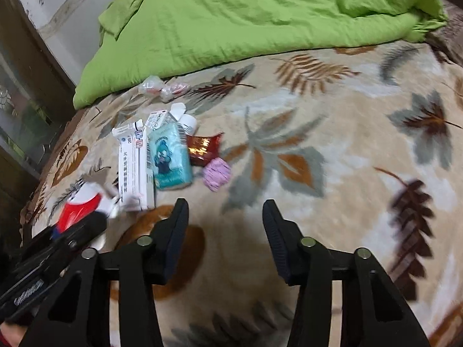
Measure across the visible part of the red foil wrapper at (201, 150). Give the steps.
Actual size ≈ 3.8 cm
Edge pixels: (188, 151), (219, 149)
Size in the image = √((219 − 188)² + (151 − 149)²) = 31 px
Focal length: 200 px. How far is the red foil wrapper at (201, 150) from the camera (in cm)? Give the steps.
Depth = focal length × actual size ÷ size in the image = 200 × 3.8 ÷ 31 = 24.5 cm
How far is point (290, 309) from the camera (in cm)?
11.2
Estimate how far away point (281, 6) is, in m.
0.37
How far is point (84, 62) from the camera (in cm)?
86.3
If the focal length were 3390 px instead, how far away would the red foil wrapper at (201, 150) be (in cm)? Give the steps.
Depth = focal length × actual size ÷ size in the image = 3390 × 3.8 ÷ 31 = 415.5 cm
